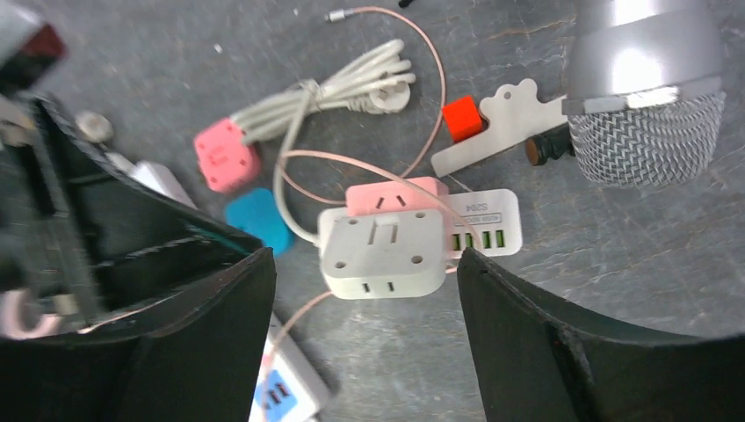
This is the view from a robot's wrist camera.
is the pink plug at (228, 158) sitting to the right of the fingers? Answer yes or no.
no
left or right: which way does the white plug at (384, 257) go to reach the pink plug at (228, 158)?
left
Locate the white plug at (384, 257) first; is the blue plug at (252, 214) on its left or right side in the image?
left
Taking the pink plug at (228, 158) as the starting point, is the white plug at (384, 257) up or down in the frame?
down
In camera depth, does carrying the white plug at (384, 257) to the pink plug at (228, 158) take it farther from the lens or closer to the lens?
farther
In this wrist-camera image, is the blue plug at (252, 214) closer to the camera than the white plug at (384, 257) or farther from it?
farther
